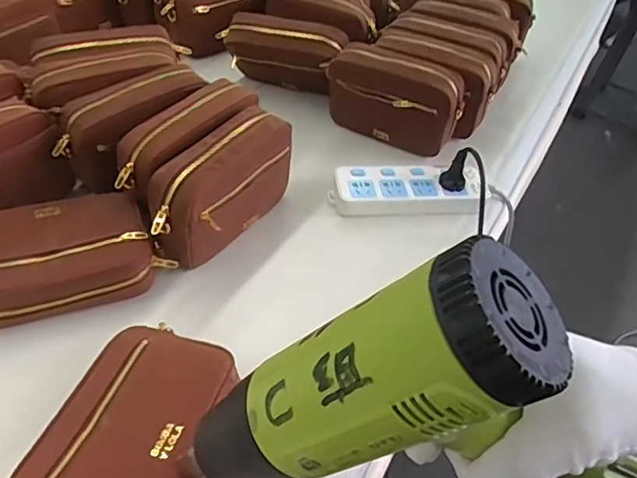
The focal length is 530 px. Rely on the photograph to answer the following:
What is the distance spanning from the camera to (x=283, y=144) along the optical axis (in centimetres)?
61.2

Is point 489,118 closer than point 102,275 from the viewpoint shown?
No

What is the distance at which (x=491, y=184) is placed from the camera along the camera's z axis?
700mm

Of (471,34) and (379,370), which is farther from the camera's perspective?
(471,34)

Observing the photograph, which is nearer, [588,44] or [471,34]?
[471,34]

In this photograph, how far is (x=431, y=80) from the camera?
2.206 feet

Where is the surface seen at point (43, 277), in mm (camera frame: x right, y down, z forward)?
(-266, 37, 510)

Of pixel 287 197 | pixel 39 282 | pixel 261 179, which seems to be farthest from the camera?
pixel 287 197

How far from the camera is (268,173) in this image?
62.1 cm

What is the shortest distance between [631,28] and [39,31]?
66.86 inches

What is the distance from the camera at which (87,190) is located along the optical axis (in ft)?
2.168

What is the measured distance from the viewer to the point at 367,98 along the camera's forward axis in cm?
73.1

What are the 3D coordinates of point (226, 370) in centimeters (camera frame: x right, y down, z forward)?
(-7.7, 11.1, 44.5)

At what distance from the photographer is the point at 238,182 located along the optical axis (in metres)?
0.570

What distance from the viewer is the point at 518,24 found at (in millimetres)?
833

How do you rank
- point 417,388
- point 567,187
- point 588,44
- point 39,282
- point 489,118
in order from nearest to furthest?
point 417,388 < point 39,282 < point 489,118 < point 588,44 < point 567,187

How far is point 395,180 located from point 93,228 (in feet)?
1.196

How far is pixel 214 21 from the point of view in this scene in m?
0.863

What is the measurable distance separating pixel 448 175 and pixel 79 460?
508mm

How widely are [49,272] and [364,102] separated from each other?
455 millimetres

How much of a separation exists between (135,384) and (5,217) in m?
0.250

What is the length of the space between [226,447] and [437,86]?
51.1 centimetres

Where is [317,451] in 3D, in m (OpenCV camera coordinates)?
(-0.001, 0.101, 0.250)
